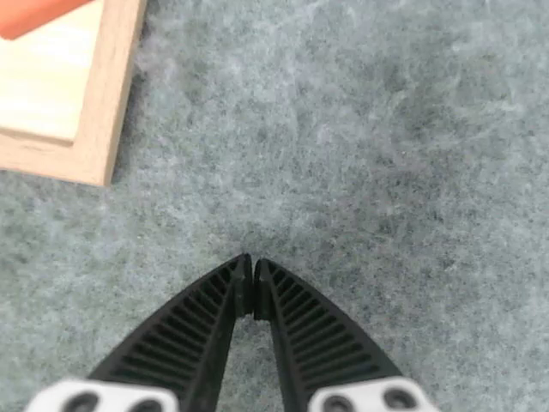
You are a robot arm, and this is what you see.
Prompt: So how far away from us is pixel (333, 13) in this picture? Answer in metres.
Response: approximately 0.145 m

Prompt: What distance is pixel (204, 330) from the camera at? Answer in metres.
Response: approximately 0.098 m

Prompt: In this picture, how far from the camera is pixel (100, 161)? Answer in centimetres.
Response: approximately 12.3 cm

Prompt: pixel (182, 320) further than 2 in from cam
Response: yes

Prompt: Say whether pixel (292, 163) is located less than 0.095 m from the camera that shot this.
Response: no

